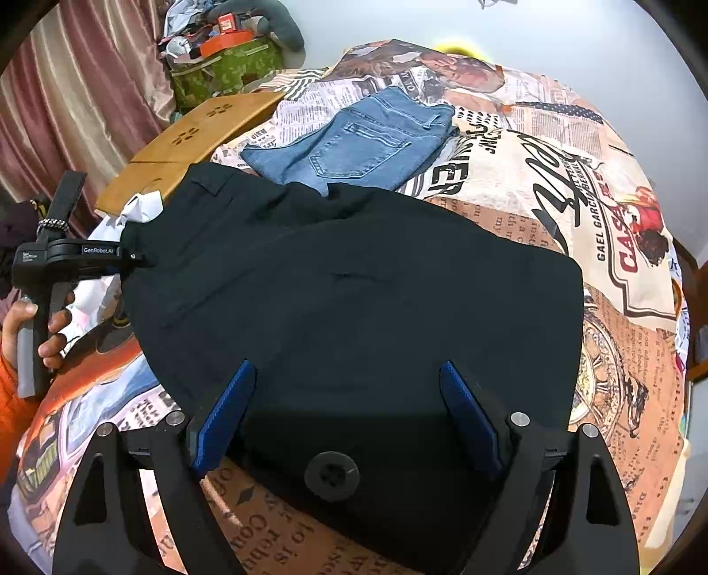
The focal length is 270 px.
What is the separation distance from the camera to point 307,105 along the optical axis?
1.358ft

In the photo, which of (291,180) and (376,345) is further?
(291,180)

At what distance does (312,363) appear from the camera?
0.418 feet

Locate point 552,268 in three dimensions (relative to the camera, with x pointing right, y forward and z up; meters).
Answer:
(0.138, 0.144, 0.017)

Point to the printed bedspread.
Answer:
[620,248]

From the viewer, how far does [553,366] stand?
0.352 ft

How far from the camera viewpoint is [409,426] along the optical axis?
101 mm

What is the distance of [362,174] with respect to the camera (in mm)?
318

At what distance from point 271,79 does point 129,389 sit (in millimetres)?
1030

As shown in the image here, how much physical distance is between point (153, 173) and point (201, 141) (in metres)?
0.129

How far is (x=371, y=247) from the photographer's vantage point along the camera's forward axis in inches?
6.75

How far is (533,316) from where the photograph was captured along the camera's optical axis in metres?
0.126

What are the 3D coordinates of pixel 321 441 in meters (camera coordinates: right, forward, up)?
(-0.010, 0.102, -0.061)

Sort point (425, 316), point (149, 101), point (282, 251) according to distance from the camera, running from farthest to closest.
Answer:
point (149, 101) > point (282, 251) > point (425, 316)

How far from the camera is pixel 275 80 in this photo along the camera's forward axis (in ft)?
2.345

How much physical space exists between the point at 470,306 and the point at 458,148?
0.884ft

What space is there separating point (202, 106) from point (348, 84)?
1.651ft

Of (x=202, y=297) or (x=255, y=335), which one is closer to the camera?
(x=255, y=335)
